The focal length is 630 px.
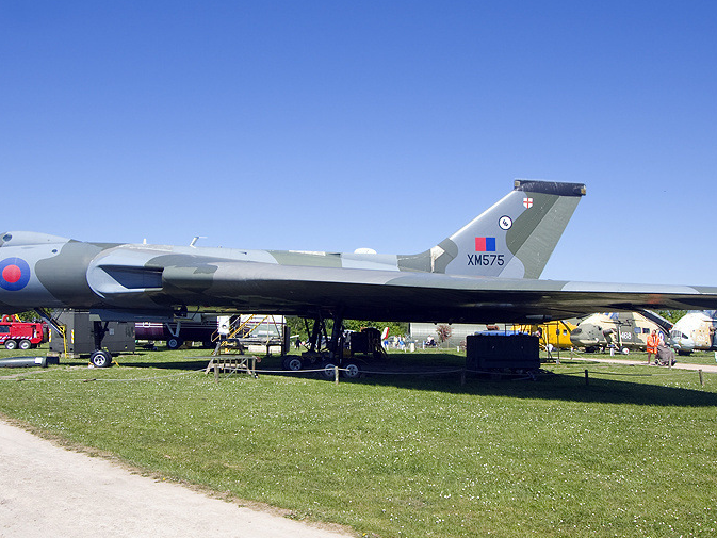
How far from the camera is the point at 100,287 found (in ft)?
62.0

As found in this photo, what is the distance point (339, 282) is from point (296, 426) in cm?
537

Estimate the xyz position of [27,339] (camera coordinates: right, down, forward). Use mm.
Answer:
(-21374, 4590, 40824)

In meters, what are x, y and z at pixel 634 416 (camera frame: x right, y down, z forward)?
(5.34, 2.85, 12.07)

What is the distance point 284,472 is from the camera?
24.6 feet

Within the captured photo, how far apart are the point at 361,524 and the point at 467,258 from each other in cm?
1539

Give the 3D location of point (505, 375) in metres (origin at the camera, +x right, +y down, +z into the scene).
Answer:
(4.35, 3.17, 18.54)

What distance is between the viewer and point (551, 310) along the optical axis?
63.7ft

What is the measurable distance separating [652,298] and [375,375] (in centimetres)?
825

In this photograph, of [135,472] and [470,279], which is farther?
[470,279]

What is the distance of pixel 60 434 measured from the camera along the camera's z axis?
9.54m

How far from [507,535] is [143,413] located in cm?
795

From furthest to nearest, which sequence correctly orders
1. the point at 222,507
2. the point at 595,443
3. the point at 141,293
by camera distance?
the point at 141,293 → the point at 595,443 → the point at 222,507

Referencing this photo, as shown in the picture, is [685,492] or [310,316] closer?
[685,492]

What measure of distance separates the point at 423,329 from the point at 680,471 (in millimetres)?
61553

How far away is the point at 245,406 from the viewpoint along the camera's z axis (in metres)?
12.4

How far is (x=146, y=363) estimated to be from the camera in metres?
23.9

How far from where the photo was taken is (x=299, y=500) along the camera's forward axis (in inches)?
250

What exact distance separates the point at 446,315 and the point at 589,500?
1420 cm

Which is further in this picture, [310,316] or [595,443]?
[310,316]

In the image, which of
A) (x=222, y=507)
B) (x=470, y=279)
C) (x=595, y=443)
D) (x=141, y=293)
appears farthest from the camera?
(x=141, y=293)

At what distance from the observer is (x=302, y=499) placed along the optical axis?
21.0 feet

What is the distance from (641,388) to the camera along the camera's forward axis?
1732 cm
